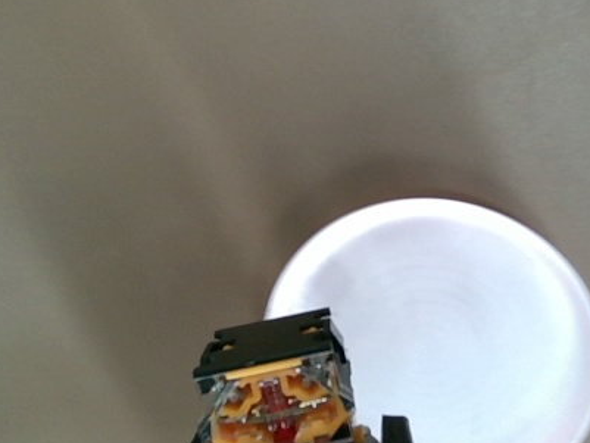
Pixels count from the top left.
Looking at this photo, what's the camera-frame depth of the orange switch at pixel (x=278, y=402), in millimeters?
About 128 millimeters
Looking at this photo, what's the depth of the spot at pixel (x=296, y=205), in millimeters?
About 325 millimeters
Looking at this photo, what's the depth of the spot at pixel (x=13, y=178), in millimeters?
About 377 millimeters
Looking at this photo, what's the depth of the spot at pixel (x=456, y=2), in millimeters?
About 278 millimeters
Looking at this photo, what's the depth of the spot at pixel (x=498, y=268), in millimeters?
About 294 millimeters
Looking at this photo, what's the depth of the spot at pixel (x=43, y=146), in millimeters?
About 365 millimeters
